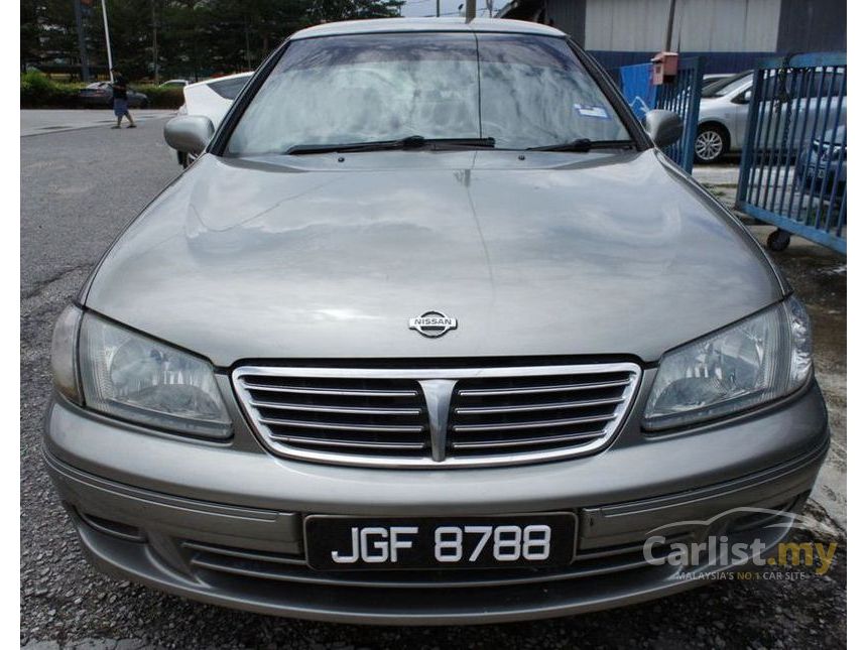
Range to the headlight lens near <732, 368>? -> The headlight lens near <732, 368> sits 2.19 m from the camera.
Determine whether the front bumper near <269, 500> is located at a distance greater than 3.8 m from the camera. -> no
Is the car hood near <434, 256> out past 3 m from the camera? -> no
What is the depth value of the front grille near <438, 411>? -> Relative to the camera, the front grille near <438, 411> sits at a depth of 2.04 m.
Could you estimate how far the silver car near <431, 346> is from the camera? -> Seen from the camera, the silver car near <431, 346> lies at a depth of 2.06 m.
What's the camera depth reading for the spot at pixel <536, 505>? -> The distance between the camera and the spot at pixel <536, 505> comes out to 2.01 m.
